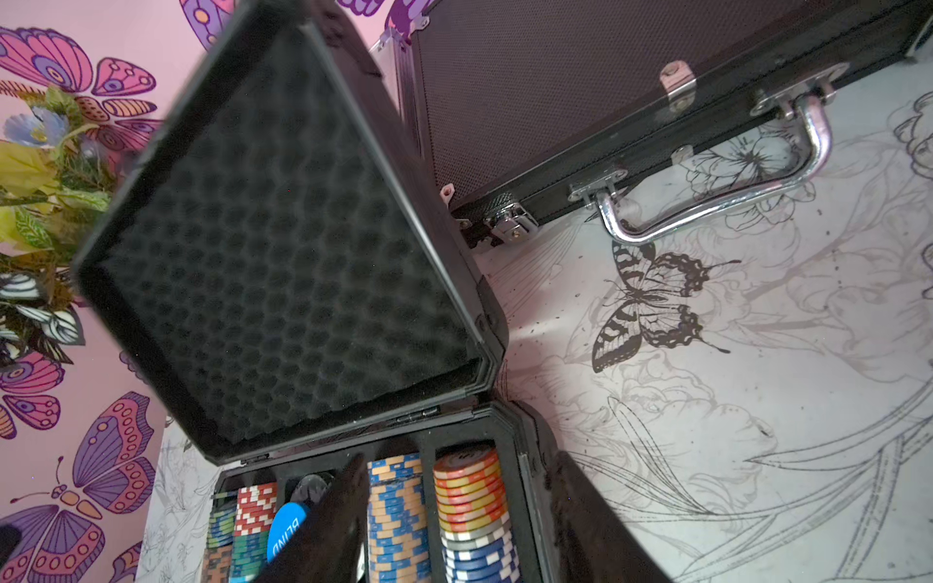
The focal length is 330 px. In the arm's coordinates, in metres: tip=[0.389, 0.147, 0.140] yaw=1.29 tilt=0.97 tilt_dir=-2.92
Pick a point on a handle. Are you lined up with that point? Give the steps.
Handle: pixel (808, 106)
Going straight down, the gripper lands at: (585, 443)
Gap right in the image: about 0.127 m
Gap up in the image: about 0.143 m
Image right, in the arm's axes = (cos(yaw), sin(yaw)) = (cos(1.29), sin(1.29)) = (0.277, 0.961)
Image up, in the arm's axes = (-sin(yaw), cos(yaw)) = (-0.961, 0.277)
Move = gap right * image right + gap up * image up = 0.127 * (0.277, 0.961) + 0.143 * (-0.961, 0.277) = (-0.102, 0.162) m
Goal = tip + move = (0.389, 0.147) + (-0.102, 0.162) = (0.287, 0.309) m
Length of the move = sqrt((-0.102)^2 + 0.162^2) = 0.191 m
Lined up (within 0.02 m)? 0.191 >= 0.02, so no
